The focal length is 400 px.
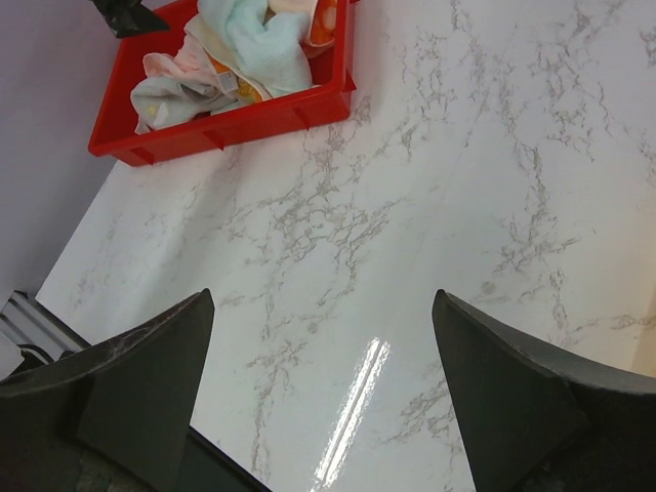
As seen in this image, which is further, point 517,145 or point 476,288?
point 517,145

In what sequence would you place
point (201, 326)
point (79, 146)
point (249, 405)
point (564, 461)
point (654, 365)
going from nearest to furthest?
point (564, 461) → point (201, 326) → point (654, 365) → point (249, 405) → point (79, 146)

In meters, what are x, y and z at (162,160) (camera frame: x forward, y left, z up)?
(0.665, 0.273, 0.145)

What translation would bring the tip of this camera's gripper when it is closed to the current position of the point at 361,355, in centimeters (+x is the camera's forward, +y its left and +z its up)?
(27.8, -3.9, -9.4)

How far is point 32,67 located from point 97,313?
1.338 feet

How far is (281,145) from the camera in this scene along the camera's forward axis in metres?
0.58

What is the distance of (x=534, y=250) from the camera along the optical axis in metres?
0.40

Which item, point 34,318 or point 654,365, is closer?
point 654,365

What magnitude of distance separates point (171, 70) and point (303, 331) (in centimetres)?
48.7

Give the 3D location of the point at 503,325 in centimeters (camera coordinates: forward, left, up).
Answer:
(10.9, -4.9, -2.1)

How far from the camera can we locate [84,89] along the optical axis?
70.3cm

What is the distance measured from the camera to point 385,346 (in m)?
0.42

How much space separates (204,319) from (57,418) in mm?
76

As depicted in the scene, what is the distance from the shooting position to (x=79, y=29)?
67.0 cm

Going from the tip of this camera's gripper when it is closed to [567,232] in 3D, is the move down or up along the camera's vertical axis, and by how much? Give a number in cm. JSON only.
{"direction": "up", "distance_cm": 3.5}

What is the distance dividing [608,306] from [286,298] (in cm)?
32.8

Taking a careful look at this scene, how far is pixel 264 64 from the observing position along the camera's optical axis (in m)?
0.52

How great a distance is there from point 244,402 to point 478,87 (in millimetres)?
468

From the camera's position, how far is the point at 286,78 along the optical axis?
53.1cm

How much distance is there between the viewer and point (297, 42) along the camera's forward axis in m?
0.52

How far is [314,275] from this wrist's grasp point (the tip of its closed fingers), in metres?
0.34

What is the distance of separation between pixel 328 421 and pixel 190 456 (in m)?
0.18

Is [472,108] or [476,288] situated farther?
[472,108]

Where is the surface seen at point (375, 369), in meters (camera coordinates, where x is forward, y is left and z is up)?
(0.415, -0.051, -0.127)

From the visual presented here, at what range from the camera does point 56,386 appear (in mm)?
68

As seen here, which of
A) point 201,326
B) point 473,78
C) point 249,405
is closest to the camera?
point 201,326

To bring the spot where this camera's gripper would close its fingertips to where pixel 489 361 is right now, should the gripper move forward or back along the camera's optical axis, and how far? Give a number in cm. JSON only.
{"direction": "back", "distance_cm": 5.0}
